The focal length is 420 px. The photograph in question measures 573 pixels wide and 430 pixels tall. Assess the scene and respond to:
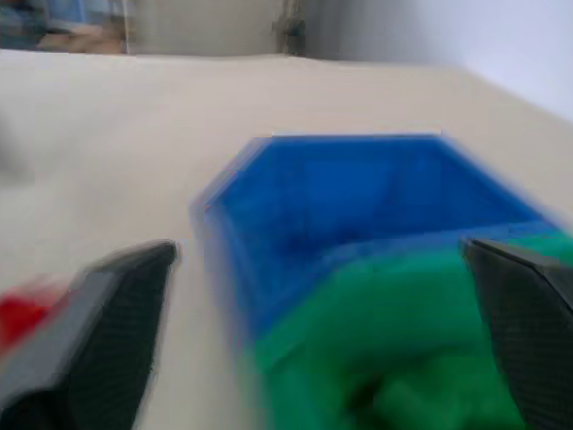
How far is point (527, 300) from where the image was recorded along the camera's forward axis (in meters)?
0.073

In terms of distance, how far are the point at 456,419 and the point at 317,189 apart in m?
0.150

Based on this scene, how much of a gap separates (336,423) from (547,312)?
10.6cm

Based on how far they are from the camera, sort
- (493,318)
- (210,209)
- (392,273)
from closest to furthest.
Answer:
(493,318) < (392,273) < (210,209)

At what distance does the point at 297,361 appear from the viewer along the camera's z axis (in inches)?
6.29

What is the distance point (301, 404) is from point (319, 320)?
0.101 ft

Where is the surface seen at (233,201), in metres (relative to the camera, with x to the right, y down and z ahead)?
(-0.031, -0.008, 0.249)

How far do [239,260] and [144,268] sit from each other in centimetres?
12.6

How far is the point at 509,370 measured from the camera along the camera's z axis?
0.079 m

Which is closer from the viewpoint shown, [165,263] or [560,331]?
[560,331]

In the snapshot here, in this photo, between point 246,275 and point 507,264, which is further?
point 246,275

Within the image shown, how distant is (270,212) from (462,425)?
153mm

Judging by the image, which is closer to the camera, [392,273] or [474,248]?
[474,248]

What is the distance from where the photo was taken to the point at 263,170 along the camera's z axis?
0.247m

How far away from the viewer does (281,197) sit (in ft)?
0.852

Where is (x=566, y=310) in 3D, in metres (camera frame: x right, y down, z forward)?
(0.044, 0.015, 0.063)

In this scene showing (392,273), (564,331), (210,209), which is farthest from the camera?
(210,209)

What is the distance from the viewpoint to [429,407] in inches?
6.48

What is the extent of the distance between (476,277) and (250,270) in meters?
0.121

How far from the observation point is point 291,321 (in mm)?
159

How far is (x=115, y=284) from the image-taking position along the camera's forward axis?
0.070m

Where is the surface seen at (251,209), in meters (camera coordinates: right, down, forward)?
(-0.021, -0.003, 0.255)

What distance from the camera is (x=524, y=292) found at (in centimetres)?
7.4
